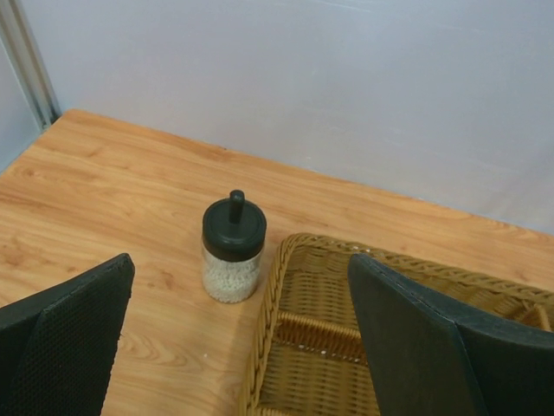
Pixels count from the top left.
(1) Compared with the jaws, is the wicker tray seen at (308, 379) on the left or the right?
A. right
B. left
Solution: A
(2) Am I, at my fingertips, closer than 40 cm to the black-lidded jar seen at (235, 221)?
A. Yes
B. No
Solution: A
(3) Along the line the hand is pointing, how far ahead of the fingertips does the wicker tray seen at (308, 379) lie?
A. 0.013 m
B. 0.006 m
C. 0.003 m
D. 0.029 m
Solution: D
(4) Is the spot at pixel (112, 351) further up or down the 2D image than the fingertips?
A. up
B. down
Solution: B
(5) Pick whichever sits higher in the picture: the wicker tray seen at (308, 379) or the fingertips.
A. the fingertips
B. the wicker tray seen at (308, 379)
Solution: A
